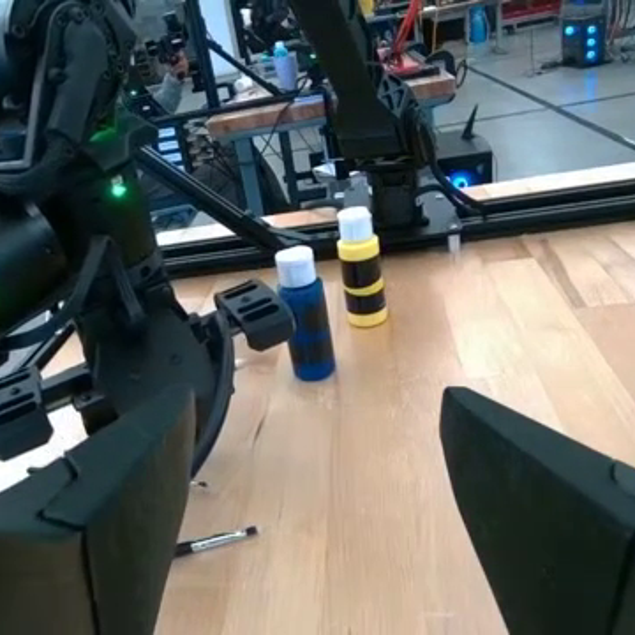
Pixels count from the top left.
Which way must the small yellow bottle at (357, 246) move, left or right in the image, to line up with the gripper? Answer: left
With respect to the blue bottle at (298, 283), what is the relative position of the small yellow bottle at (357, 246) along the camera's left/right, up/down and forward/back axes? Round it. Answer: right by 2in / up by 1in / forward by 2in
